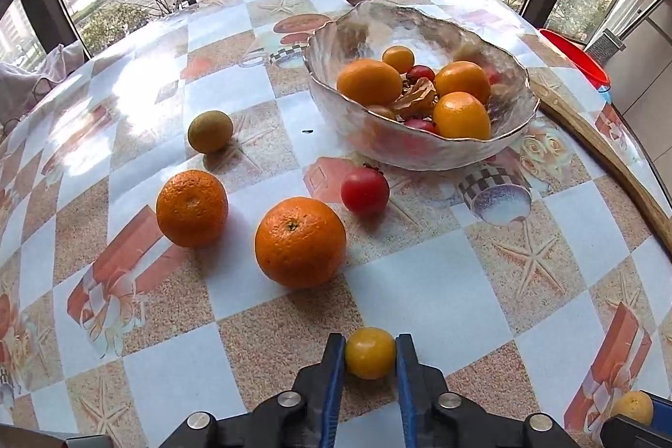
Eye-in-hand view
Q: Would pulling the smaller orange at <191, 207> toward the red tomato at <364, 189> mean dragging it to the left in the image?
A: no
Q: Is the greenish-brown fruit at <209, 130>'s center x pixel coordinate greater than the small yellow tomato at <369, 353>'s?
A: no
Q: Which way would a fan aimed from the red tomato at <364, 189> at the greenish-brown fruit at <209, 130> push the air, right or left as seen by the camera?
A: left
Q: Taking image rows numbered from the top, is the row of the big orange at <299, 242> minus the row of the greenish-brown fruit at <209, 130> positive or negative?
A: positive
